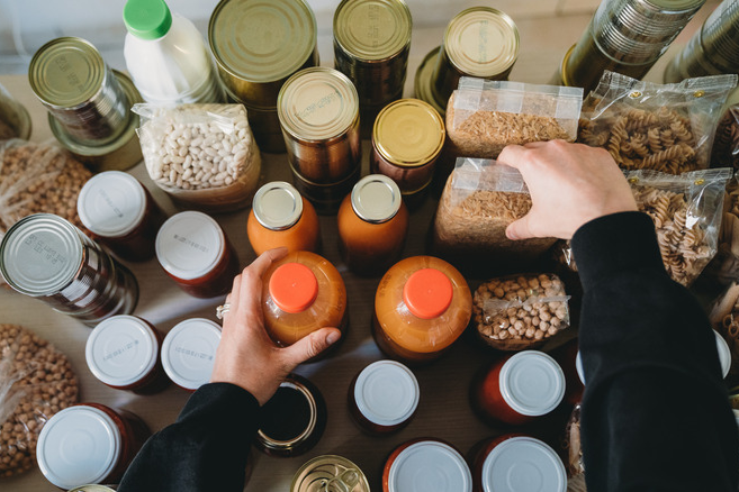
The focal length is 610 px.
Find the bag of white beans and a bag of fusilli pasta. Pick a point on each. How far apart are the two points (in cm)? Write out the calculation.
Bag of white beans: at (200, 153), depth ≈ 56.5 cm
Bag of fusilli pasta: at (655, 120), depth ≈ 54.8 cm
Gap in the image plane ≈ 41.3 cm
Depth gap = 56.5 - 54.8 = 1.7 cm
Distance = √(gap in the image plane² + depth gap²) = √(41.3² + 1.7²) = 41.3 cm
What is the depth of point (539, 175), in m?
0.468
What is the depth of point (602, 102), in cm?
54.6
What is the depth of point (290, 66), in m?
0.564
